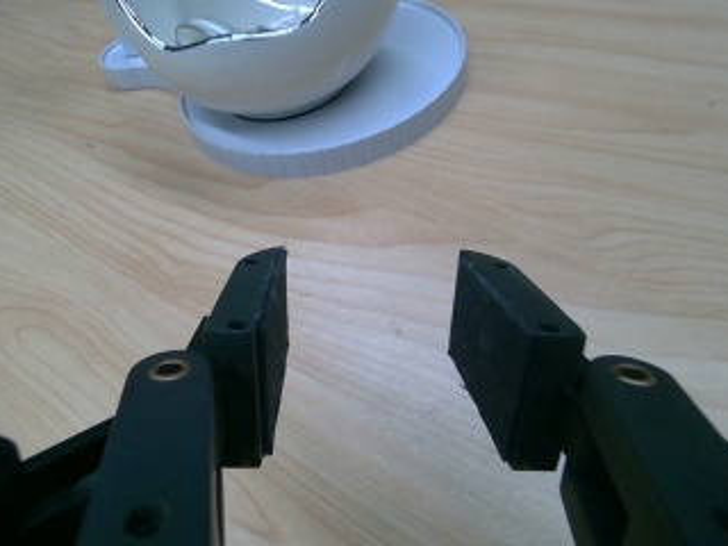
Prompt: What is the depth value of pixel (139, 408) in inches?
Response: 2.4 inches

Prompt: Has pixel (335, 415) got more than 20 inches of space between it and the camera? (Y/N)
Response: N

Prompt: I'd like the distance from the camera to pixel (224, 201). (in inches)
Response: 9.6 inches

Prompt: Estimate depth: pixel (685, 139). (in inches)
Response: 8.9 inches

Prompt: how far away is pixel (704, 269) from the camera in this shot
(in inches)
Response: 7.3 inches

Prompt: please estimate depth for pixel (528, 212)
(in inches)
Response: 8.4 inches

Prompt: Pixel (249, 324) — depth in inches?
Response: 3.0 inches

